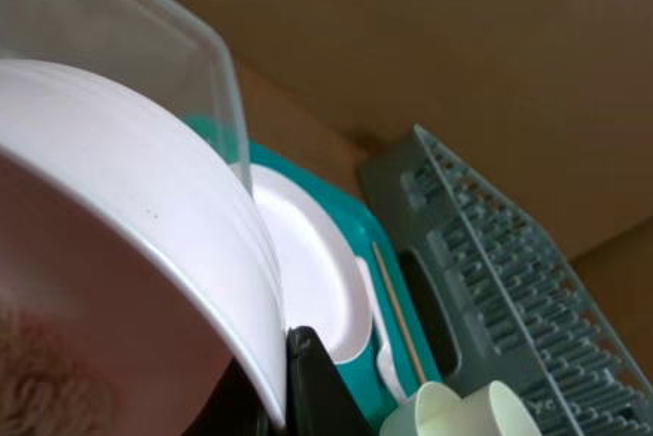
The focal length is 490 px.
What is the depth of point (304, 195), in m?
0.474
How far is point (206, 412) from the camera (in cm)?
6.1
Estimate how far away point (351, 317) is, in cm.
41.4
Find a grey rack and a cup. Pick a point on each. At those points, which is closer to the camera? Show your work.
Grey rack: at (516, 329), depth ≈ 46.7 cm
Cup: at (487, 417), depth ≈ 33.5 cm
Compare the depths: 33.5 < 46.7
Closer to the camera: cup
